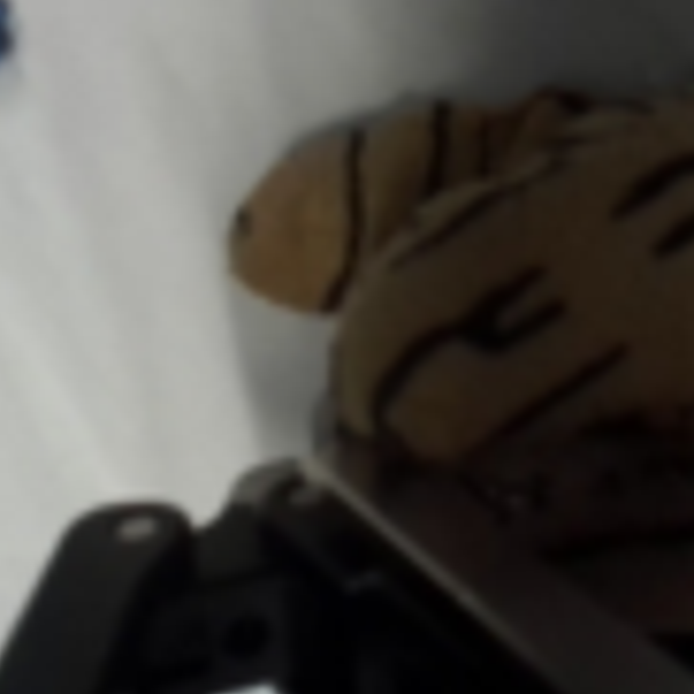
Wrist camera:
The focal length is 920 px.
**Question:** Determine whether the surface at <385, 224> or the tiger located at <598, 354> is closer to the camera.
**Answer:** The tiger located at <598, 354>

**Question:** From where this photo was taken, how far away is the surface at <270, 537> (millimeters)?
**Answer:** 110 millimeters

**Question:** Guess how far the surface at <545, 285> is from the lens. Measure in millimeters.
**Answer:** 106 millimeters

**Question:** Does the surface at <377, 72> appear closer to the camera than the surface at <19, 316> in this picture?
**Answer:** Yes

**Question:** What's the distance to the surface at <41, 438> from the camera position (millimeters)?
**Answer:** 193 millimeters

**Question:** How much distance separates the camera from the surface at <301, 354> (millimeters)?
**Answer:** 174 millimeters

